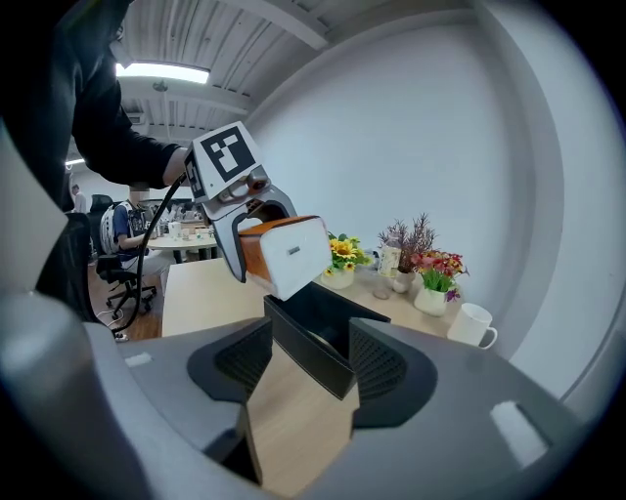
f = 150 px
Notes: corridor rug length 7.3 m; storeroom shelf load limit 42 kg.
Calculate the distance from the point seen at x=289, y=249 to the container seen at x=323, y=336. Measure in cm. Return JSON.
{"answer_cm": 24.4}
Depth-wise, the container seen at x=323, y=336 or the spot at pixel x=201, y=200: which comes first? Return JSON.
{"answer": "spot at pixel x=201, y=200"}
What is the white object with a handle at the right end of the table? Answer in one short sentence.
It is a mug.
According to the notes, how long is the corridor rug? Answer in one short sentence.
The corridor rug is 7.3 m long.
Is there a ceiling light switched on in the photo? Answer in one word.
Yes
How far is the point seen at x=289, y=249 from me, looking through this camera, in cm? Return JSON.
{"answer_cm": 14.7}
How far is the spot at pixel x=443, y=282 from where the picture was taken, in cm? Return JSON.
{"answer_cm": 34.5}
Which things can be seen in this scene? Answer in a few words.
Grippers, flowers, mug, boxes, tables, office chair, people.
